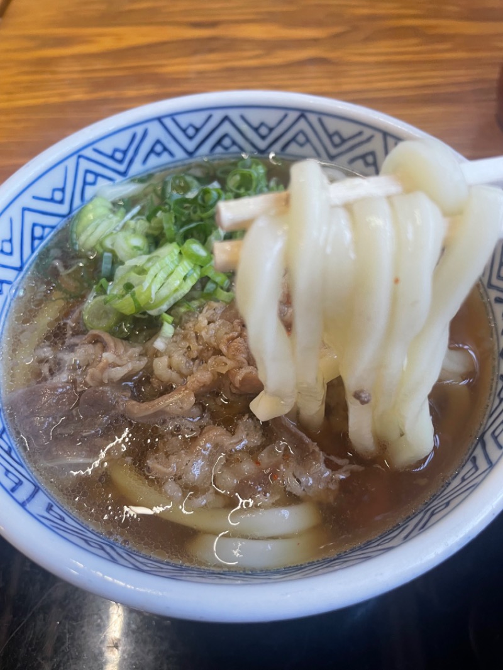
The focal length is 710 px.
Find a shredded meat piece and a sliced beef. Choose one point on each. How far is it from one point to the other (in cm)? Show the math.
Shredded meat piece: at (248, 464), depth ~ 24.5 cm
Sliced beef: at (65, 420), depth ~ 25.7 cm
Difference in the image plane ~ 6.8 cm
Depth difference = 25.7 - 24.5 = 1.2 cm
Total distance = sqrt(difference in the image plane**2 + depth difference**2) = sqrt(6.8**2 + 1.2**2) = 6.9 cm
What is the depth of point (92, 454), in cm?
25.1
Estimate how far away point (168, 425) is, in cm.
25.4
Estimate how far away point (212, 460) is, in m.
0.246
